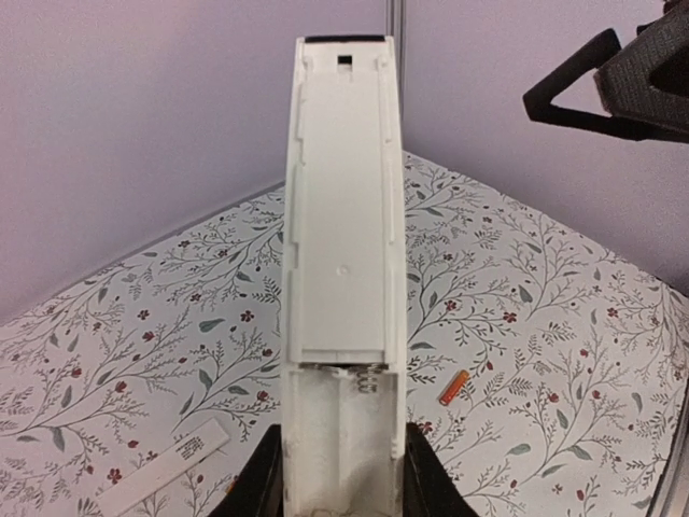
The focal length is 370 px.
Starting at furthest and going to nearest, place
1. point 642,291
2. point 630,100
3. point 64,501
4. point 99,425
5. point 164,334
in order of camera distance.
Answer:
point 642,291 > point 164,334 > point 99,425 > point 64,501 > point 630,100

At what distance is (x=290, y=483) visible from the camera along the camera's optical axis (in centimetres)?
7.9

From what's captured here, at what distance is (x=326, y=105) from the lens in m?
0.09

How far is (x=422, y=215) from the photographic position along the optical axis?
22.67 inches

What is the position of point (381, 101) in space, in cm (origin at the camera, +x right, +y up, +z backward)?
(1.1, 4.0, -9.0)

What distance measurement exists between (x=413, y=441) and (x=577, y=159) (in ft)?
2.08

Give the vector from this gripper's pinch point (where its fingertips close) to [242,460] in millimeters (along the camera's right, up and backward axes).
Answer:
(-89, -133, -194)

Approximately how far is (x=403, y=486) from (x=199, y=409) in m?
0.31

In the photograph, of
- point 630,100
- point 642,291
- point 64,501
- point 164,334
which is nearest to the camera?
point 630,100

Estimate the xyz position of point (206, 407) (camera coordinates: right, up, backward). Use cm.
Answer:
(-13.4, -15.3, -32.7)

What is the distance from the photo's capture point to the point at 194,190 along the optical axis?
0.57 metres

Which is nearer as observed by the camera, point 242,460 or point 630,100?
point 630,100

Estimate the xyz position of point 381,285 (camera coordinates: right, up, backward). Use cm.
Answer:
(0.9, -0.7, -8.2)

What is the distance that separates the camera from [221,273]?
1.575 feet

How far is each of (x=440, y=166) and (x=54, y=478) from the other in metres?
0.79

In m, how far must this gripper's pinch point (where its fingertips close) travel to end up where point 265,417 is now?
0.26

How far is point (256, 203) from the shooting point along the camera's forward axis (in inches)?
24.24

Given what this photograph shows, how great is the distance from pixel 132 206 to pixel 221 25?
1.021 feet

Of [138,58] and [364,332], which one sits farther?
[138,58]

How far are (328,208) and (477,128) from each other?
2.262ft

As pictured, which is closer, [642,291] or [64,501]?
[64,501]

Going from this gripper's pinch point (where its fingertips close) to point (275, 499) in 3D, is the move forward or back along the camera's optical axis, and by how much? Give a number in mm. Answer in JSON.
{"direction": "back", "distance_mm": 20}

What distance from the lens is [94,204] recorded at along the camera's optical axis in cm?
46.1

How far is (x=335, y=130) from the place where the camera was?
89mm

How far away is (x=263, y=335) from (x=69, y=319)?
291mm

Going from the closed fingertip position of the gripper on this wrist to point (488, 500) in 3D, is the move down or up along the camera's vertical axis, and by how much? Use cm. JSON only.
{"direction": "down", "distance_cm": 15.9}

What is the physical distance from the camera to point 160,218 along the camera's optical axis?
0.55 m
